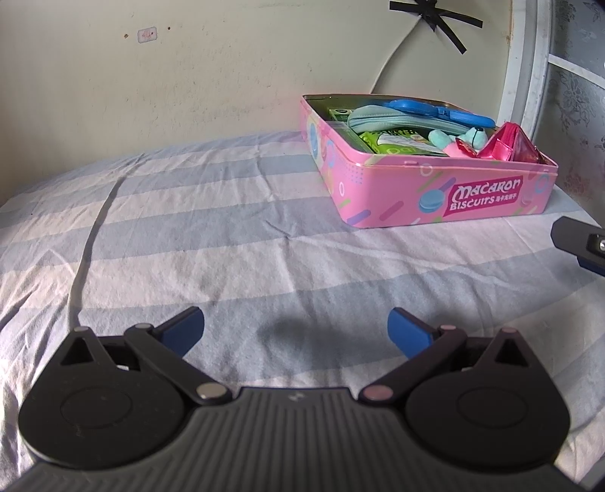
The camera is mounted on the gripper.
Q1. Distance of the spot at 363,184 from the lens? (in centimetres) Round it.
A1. Around 22 cm

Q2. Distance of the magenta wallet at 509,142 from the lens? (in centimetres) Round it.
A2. Around 24 cm

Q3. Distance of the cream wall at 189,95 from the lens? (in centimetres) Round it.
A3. Around 40 cm

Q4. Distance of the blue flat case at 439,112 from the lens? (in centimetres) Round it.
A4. Around 31 cm

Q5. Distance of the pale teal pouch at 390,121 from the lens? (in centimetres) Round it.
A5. Around 32 cm

